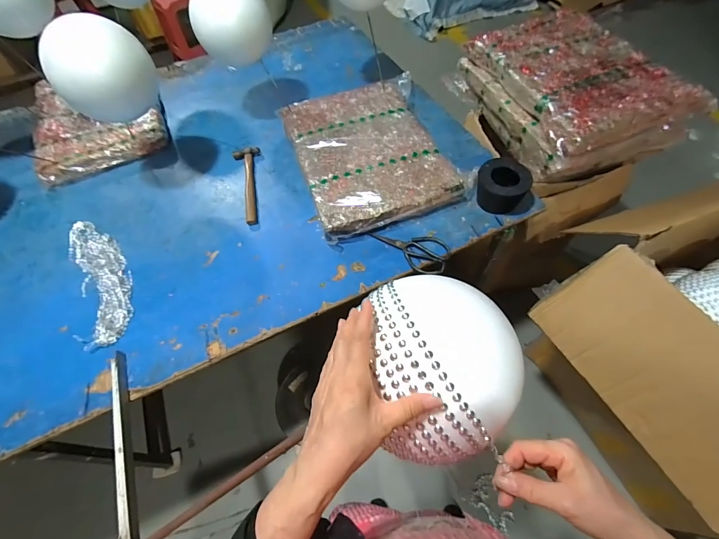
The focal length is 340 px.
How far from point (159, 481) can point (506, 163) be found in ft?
5.026

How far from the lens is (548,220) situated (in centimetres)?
98.9

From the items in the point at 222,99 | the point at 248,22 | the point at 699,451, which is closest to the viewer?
the point at 699,451

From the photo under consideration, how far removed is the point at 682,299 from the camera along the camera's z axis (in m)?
0.683

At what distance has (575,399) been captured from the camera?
1188 millimetres

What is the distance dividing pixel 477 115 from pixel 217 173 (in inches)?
32.92

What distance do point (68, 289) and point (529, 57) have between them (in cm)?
134.0

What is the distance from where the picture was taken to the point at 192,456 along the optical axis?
1.258 m

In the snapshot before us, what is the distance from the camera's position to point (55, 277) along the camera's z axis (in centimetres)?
83.0

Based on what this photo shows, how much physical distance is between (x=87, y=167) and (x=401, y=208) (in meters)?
0.919

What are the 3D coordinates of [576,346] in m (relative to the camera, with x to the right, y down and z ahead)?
(0.504, 0.179, 0.773)

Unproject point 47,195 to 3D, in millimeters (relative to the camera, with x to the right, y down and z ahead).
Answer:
(-892, -212, 980)

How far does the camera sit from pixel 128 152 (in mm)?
1030

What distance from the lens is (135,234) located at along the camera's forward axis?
0.876 m

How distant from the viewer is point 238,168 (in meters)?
0.976

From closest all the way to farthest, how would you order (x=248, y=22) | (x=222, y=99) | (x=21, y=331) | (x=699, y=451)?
(x=699, y=451) → (x=21, y=331) → (x=248, y=22) → (x=222, y=99)

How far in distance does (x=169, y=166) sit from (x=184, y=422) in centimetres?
91.6

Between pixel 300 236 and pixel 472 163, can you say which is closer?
pixel 300 236

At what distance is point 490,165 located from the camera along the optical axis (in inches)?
31.06

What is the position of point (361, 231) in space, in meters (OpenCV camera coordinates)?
(0.006, -0.087, 0.781)

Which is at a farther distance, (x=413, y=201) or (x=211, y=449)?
(x=211, y=449)

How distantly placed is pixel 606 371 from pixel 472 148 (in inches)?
25.91
